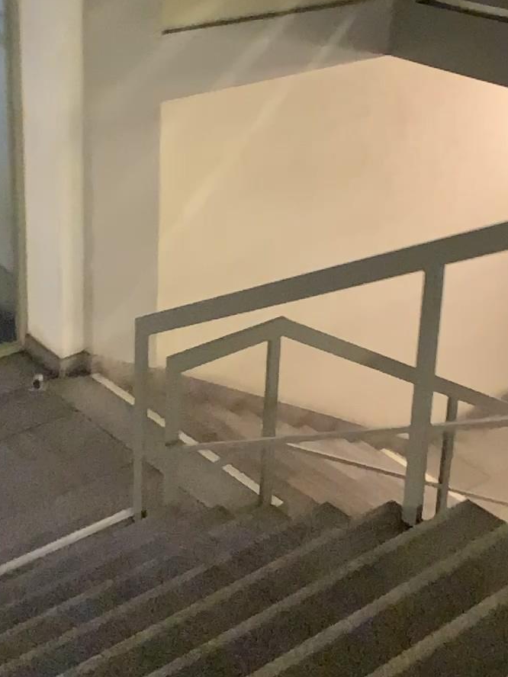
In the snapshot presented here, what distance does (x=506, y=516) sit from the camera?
3.56 metres

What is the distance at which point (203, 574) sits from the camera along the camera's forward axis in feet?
12.9

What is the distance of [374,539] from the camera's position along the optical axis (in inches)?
147

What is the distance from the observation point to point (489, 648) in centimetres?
261

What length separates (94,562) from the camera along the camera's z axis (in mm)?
4541

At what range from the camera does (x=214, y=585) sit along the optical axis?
12.4 ft
